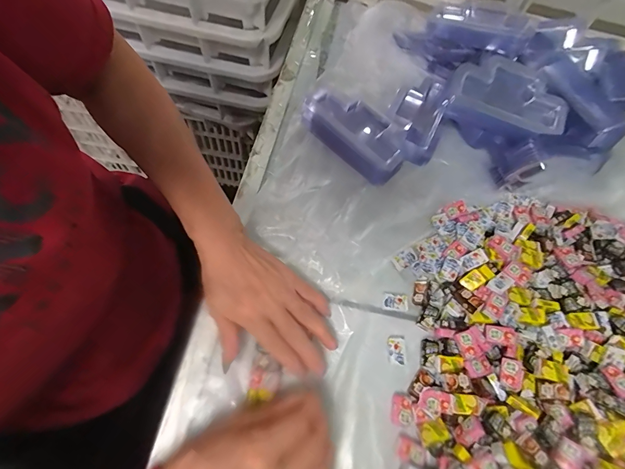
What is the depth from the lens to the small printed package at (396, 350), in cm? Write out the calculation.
Edges: (396, 335), (396, 364)
Actual size across the line of sight ≈ 2.9 cm
Size in the image = 364 - 335 = 29 px
Focal length ≈ 350 px
Distance = focal length × actual size / size in the image = 350 × 2.9 / 29 = 35.0 cm
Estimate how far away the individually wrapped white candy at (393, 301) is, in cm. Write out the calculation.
Edges: (382, 301), (408, 304)
Actual size across the line of sight ≈ 2.7 cm
Size in the image = √((408 - 382)² + (304 - 301)²) = 26 px
Distance = focal length × actual size / size in the image = 350 × 2.7 / 26 = 36.3 cm
